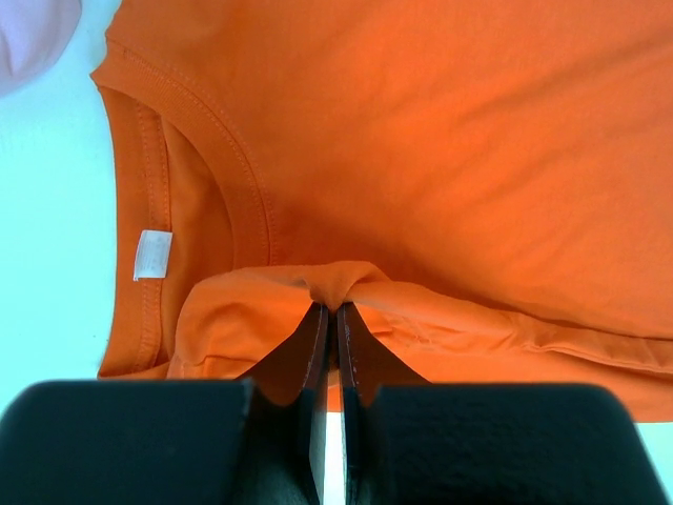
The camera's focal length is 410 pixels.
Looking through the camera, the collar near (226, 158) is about 21.9 cm away.
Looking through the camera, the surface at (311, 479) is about 7.1 cm away.
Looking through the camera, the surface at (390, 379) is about 8.1 cm away.
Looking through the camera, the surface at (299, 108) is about 21.6 cm away.
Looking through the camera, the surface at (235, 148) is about 21.9 cm away.
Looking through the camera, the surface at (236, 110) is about 21.4 cm away.
